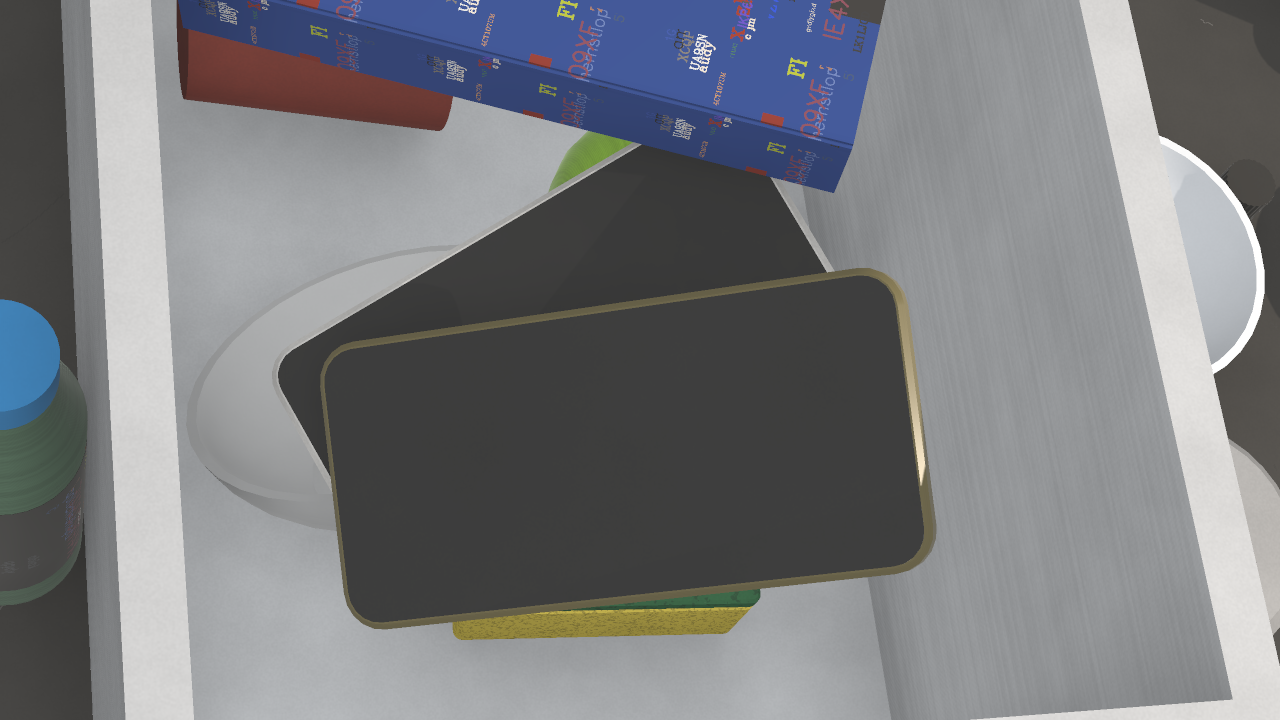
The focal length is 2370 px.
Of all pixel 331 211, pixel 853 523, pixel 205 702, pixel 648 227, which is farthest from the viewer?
pixel 331 211

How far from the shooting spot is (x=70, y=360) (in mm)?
738

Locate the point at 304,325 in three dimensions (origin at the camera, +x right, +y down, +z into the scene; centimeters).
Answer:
(-10.4, -1.1, 73.3)

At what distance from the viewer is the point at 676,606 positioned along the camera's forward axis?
713 mm

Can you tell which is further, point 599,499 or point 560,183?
point 560,183

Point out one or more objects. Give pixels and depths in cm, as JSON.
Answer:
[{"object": "phone", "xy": [630, 452], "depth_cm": 60.2}]

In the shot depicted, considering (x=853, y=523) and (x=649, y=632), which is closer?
(x=853, y=523)

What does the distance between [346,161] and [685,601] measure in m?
0.191

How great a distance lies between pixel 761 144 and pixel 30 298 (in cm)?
26.1

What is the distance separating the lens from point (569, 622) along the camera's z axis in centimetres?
71.9

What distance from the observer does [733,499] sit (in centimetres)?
59.4

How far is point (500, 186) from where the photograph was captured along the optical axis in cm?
79.2

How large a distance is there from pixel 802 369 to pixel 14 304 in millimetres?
197

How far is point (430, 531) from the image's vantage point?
617 mm

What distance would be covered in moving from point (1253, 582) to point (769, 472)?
12.0 centimetres

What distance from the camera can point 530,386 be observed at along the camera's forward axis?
2.000ft

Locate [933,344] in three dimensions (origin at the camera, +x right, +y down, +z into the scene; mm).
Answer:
(88, -5, 707)

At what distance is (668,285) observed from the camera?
24.82 inches
